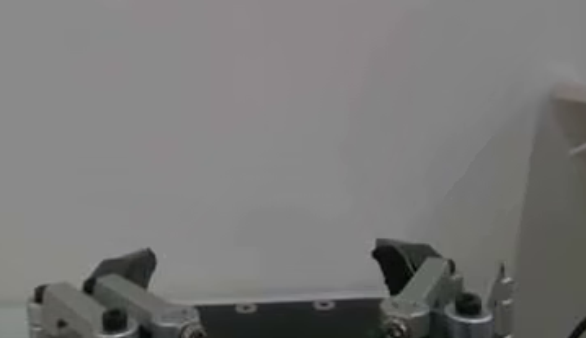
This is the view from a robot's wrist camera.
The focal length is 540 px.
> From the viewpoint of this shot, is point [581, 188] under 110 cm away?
Yes
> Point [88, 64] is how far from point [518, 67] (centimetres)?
Around 45.0 cm, point to point.
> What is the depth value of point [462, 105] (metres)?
About 0.598 m.
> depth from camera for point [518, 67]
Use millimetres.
599 mm or so.
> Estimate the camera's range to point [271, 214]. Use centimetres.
I'd say 58.8 cm.
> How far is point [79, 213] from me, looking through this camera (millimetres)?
About 547 mm from the camera.
